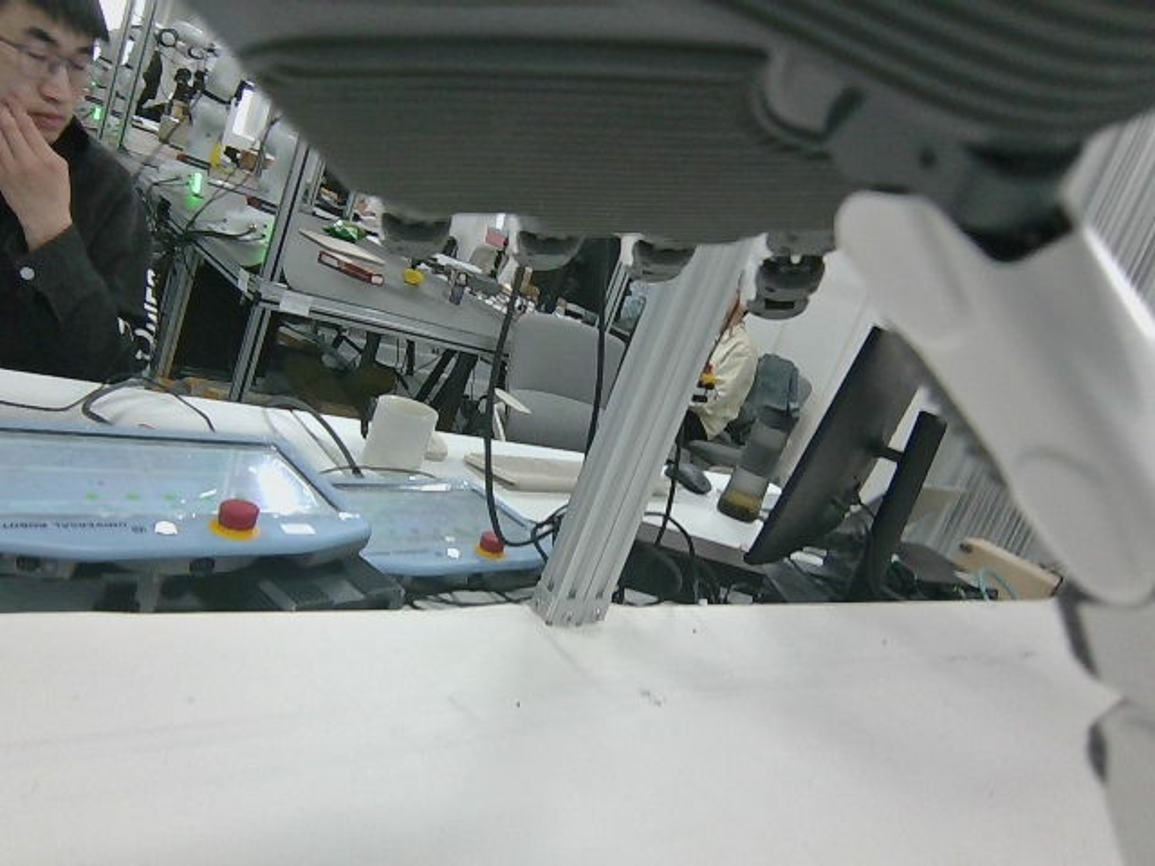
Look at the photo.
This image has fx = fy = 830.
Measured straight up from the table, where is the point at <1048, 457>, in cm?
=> Around 31.8 cm.
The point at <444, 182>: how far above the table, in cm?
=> Around 32.1 cm.
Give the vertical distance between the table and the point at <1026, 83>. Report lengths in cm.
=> Around 34.4 cm.
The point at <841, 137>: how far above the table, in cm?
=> Around 33.8 cm.
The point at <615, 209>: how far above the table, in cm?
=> Around 32.5 cm.
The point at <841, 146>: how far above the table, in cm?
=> Around 33.7 cm.
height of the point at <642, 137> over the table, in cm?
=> Around 33.2 cm.
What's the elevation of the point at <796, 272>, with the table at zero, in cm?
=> Around 32.8 cm.
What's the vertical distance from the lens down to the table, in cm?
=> Around 32.3 cm.
